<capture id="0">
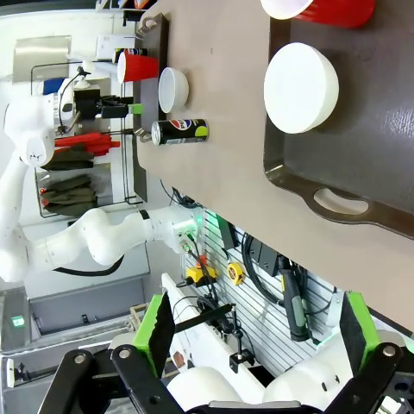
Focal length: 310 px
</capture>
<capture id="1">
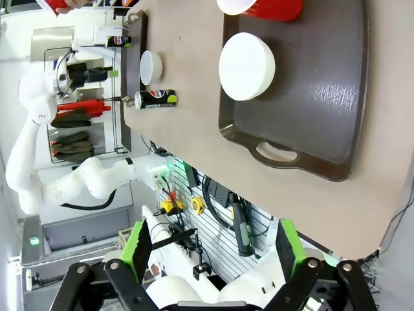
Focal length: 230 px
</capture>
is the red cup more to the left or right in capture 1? right
